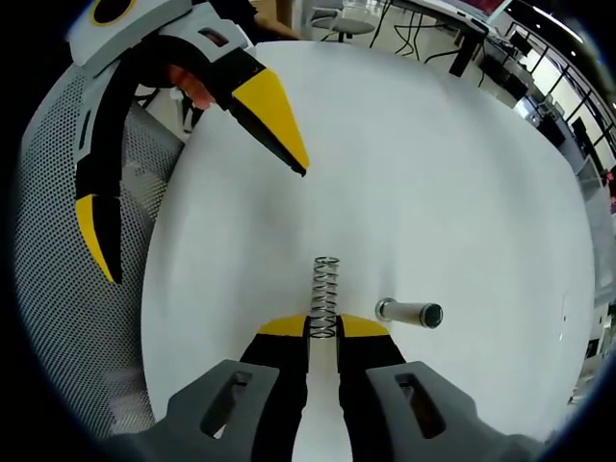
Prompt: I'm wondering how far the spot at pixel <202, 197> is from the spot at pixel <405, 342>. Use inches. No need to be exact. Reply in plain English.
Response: I get 7 inches.

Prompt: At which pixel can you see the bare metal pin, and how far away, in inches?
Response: <409, 312>, 3 inches

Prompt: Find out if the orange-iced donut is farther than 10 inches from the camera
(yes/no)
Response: I don't see the orange-iced donut anywhere in the frame.

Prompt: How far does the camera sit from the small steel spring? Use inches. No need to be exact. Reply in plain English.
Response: Its depth is about 5 inches.

